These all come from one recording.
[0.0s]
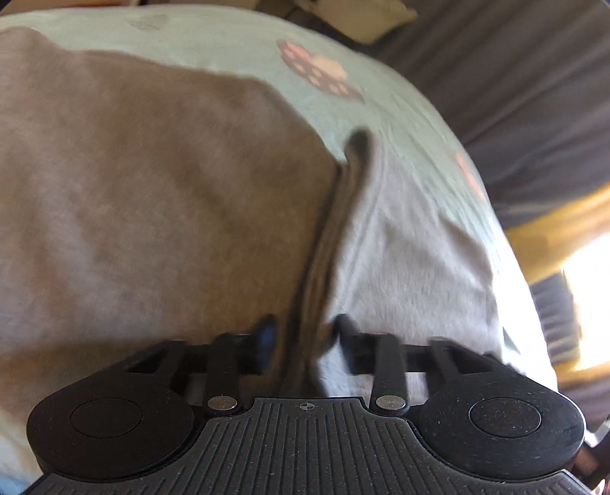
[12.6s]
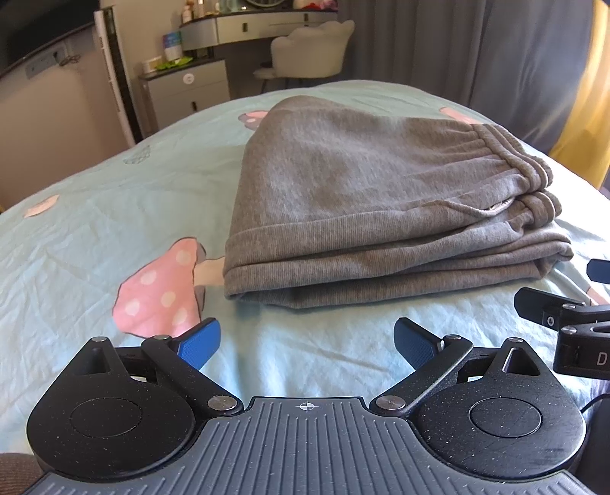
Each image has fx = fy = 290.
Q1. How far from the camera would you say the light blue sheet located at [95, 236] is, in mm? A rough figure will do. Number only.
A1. 259

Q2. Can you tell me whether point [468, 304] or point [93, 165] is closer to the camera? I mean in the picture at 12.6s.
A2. point [468, 304]

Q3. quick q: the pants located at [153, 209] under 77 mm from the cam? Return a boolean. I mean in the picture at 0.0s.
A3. False

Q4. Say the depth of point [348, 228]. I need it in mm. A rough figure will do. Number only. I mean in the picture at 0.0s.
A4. 161

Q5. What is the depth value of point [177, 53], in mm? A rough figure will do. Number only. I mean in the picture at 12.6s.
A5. 1156

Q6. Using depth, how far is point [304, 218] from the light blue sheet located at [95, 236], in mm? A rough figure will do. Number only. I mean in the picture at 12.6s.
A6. 243

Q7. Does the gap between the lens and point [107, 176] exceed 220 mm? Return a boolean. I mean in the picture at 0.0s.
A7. False

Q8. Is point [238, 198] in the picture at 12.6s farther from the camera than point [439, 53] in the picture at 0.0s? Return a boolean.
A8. False

